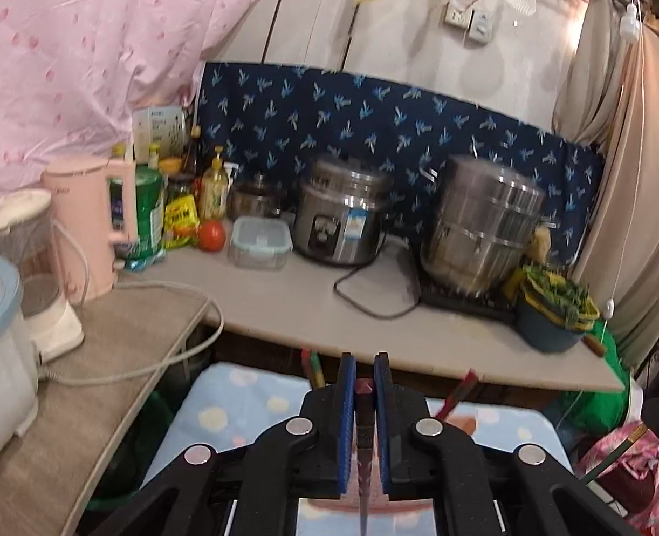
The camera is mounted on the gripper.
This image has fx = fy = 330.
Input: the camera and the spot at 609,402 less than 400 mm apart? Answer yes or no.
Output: no
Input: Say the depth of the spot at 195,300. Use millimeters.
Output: 592 mm
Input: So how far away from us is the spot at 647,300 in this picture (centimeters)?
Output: 85.0 cm
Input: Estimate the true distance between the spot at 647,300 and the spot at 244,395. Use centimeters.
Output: 143.7 cm
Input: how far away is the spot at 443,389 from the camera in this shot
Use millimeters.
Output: 649 mm
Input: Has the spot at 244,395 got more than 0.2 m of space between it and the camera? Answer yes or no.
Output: yes
